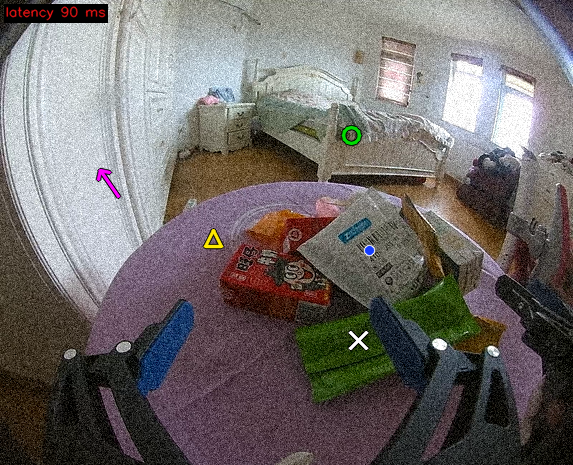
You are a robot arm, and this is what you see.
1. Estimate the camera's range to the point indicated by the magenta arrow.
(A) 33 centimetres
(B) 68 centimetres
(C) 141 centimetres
A
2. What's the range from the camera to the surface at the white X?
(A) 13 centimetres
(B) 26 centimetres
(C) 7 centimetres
A
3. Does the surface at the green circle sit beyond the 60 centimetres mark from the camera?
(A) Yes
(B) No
A
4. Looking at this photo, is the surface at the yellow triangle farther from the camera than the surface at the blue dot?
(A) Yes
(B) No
A
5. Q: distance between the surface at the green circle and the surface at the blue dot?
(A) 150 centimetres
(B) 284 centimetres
A
